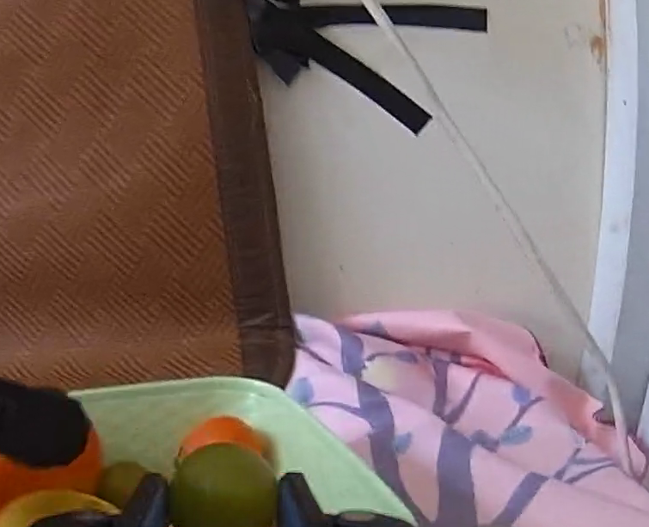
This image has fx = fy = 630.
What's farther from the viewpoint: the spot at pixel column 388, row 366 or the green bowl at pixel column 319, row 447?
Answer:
The spot at pixel column 388, row 366, I'd say.
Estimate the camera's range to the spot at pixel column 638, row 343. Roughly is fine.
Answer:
It's 451 mm away.
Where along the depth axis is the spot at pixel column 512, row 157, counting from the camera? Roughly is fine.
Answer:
The spot at pixel column 512, row 157 sits about 463 mm away.
